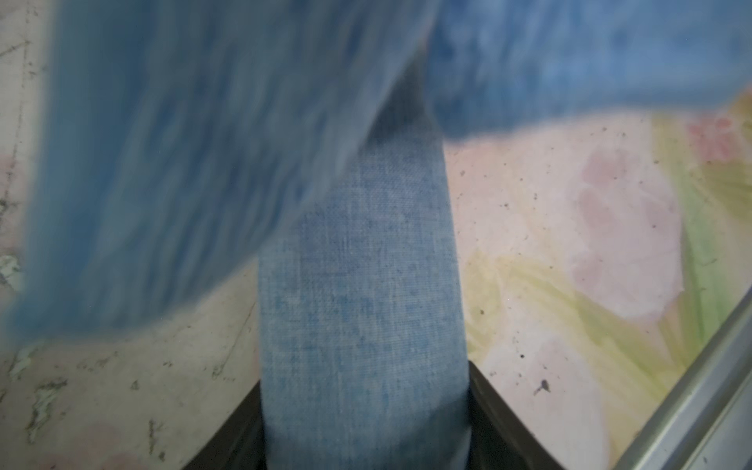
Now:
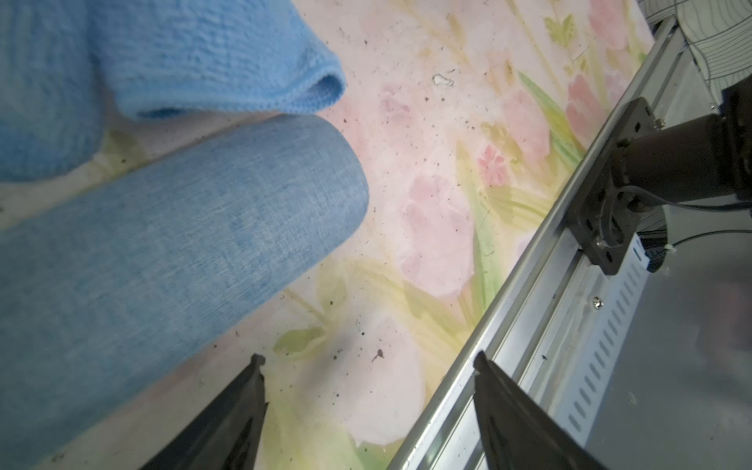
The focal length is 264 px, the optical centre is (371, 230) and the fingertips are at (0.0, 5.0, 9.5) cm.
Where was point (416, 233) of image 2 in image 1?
[593, 228]
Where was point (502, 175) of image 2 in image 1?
[729, 146]
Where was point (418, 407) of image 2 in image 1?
[599, 468]
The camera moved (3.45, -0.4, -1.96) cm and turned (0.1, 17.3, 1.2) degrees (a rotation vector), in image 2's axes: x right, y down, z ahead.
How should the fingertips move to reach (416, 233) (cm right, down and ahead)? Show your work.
Same point in image 1: (593, 228)
Lens distortion: small
With the camera's turn undone = (593, 228) rotated by (-0.1, -17.3, -1.2) degrees = (482, 226)
Disparity in x = 482 - 416 = 66 px
Pixels from centre = 482 - 371 = 111 px
Depth = (focal length · move right - pixels from centre · move ahead) / disparity = (264 · 3.45 - 111 · (-1.96)) / 66 = (910.8 - (-217.56)) / 66 = 1128.36 / 66 = 17.1 cm
Right of the camera = (x - centre x) · depth / focal length = (416 - 371) · 17.1 / 264 = 2.9 cm
Down from the camera = (y - centre y) · depth / focal length = (233 - 230) · 17.1 / 264 = 0.2 cm
Offset = (right, down, depth) - fingertips = (2.9, 0.2, 17.1) - (0.0, 5.0, 9.5) = (2.9, -4.8, 7.6) cm
Between the fingers? no
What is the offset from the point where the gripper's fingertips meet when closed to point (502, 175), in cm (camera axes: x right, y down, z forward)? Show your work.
Same point in image 1: (729, 146)
Lens distortion: small
With the camera's turn undone = (729, 146) rotated by (-0.1, -17.3, -1.2) degrees = (564, 164)
Disparity in x = 564 - 502 = 62 px
Pixels from centre = 564 - 371 = 193 px
Depth = (focal length · move right - pixels from centre · move ahead) / disparity = (264 · 3.45 - 193 · (-1.96)) / 62 = (910.8 - (-378.28)) / 62 = 1289.08 / 62 = 20.8 cm
Right of the camera ≈ 10.3 cm
Down from the camera ≈ -4.0 cm
Offset = (right, down, depth) - fingertips = (10.3, -4.0, 20.8) - (0.0, 5.0, 9.5) = (10.3, -9.0, 11.3) cm
Between the fingers? no
